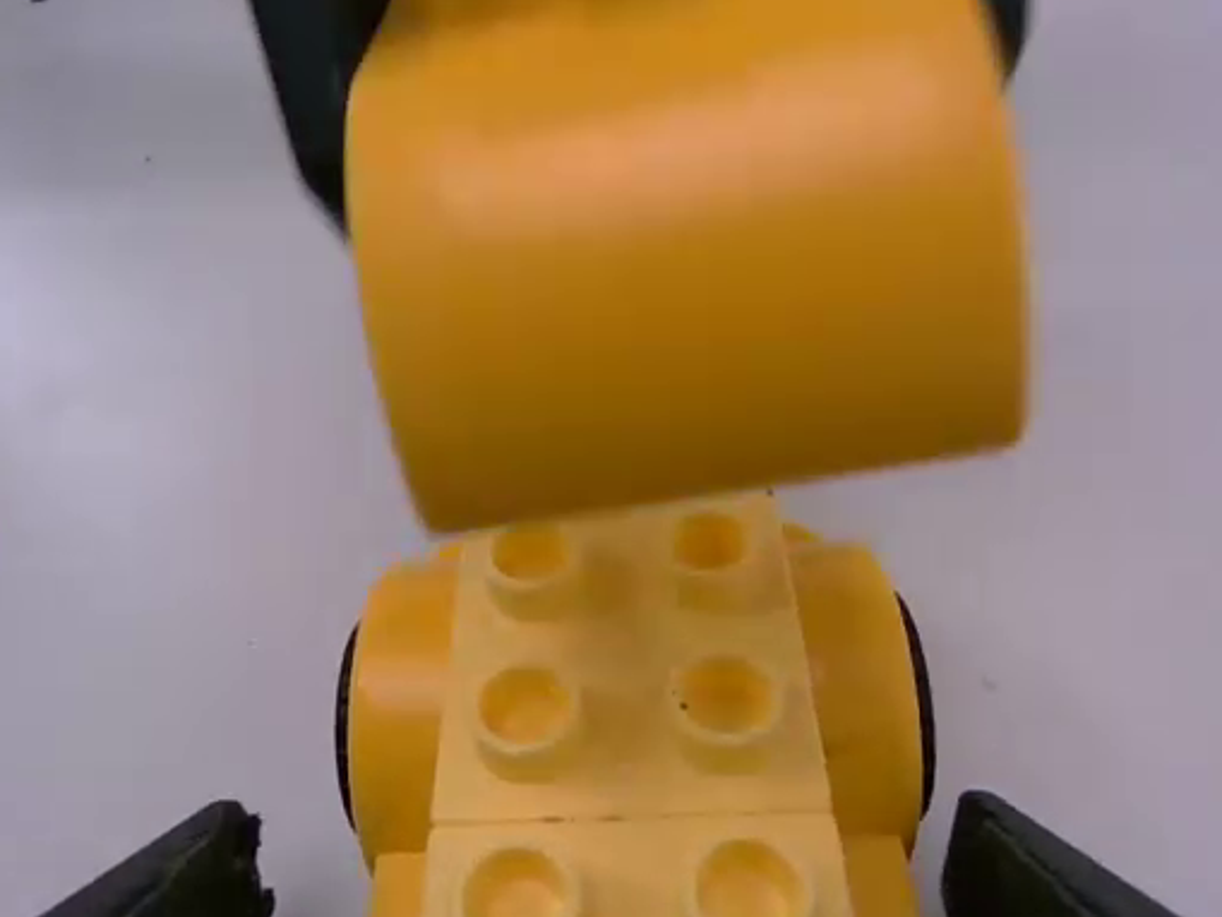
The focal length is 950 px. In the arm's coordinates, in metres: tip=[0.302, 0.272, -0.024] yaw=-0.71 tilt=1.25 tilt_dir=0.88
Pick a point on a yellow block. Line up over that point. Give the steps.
Yellow block: at (685, 205)
Where the gripper would land: (602, 850)
Gap right in the picture ≈ 0.008 m
Gap up in the picture ≈ -0.002 m
Picture right, in the arm's axes = (cos(yaw), sin(yaw)) = (cos(-0.71), sin(-0.71)) = (0.758, -0.652)
Picture up, in the arm's axes = (-sin(yaw), cos(yaw)) = (0.652, 0.758)
Move = gap right × picture right + gap up × picture up = 0.008 × (0.758, -0.652) + (-0.002) × (0.652, 0.758) = (0.005, -0.007) m
Goal = tip + move = (0.302, 0.272) + (0.005, -0.007) = (0.307, 0.265) m
Length of the move = √(0.005² + (-0.007)²) = 0.009 m
Lined up to begin with (within 0.02 m)? 0.009 < 0.02, so yes
